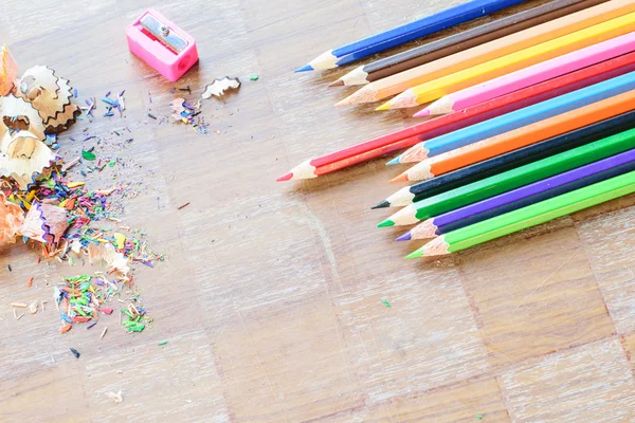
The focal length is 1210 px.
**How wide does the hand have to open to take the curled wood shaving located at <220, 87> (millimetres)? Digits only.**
7

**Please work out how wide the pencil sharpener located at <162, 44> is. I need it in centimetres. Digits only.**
1.7

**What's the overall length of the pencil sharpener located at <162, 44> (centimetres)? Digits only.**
2.7

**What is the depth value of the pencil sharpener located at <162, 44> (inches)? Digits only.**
17.6

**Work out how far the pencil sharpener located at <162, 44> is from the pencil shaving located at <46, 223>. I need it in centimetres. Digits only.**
7.9

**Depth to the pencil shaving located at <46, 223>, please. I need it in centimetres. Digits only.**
43.0

